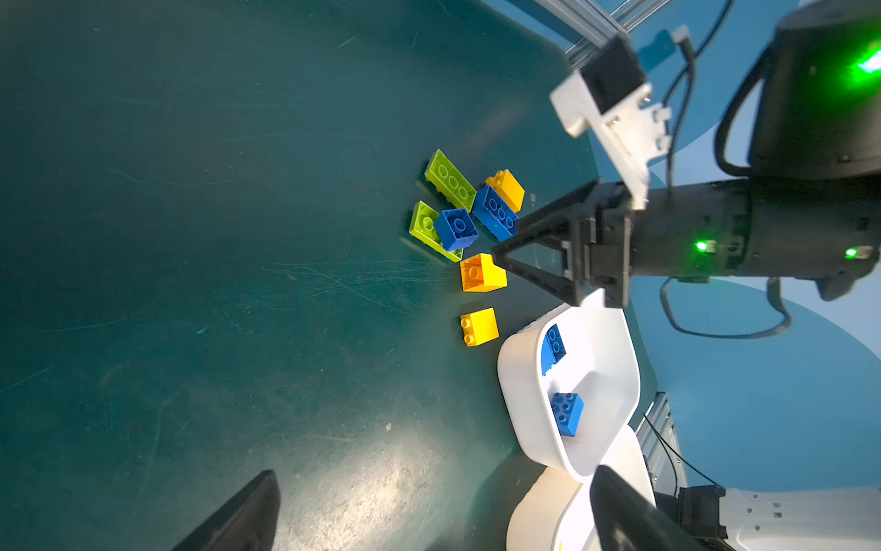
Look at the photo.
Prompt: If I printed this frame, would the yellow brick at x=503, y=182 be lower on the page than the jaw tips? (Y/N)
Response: N

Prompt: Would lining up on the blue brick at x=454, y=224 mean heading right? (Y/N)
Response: Y

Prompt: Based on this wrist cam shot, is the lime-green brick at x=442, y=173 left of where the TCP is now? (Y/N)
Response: N

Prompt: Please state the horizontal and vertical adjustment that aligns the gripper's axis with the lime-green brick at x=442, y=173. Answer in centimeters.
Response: 1.2 centimeters right and 5.3 centimeters up

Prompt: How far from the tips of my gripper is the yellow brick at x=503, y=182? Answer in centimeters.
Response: 33.1 centimeters

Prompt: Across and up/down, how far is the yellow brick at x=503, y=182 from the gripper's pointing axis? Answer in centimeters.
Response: 8.4 centimeters right and 4.0 centimeters up

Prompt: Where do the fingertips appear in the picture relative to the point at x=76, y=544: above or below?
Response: above

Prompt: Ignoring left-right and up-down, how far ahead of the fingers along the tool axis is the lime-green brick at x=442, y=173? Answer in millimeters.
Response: 286 millimeters

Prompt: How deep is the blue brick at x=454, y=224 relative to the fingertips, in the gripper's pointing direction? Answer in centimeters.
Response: 24.2 centimeters

